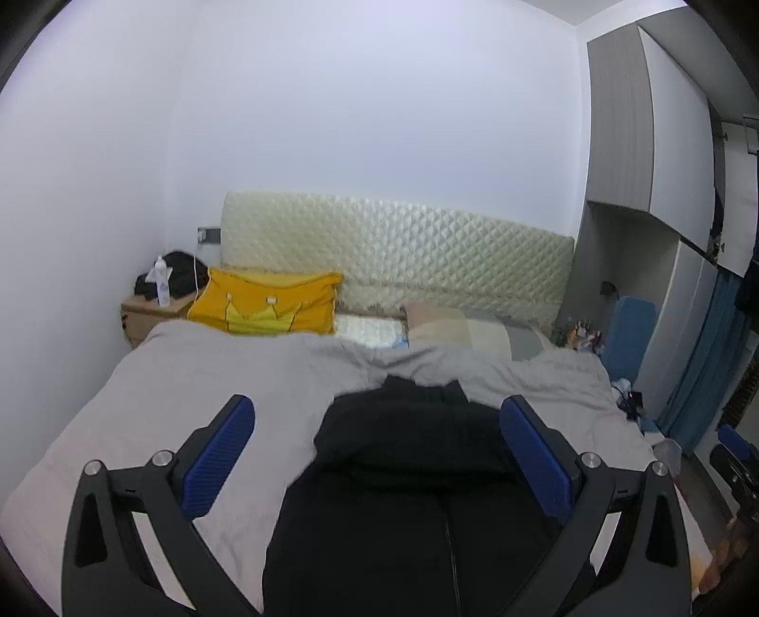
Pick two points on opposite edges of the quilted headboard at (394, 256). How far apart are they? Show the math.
Actual size ≈ 50.0 cm
Endpoints: (389, 315), (400, 203)
Size in the image = √((400 - 389)² + (315 - 203)²) = 113 px
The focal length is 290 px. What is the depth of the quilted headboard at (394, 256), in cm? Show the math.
Distance = focal length × actual size / size in the image = 290 × 50.0 / 113 = 128.3 cm
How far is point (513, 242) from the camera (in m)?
1.223
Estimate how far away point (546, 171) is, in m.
1.169
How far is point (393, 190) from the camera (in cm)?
121.7
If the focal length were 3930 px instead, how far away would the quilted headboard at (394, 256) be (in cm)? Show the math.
Distance = focal length × actual size / size in the image = 3930 × 50.0 / 113 = 1738.9 cm
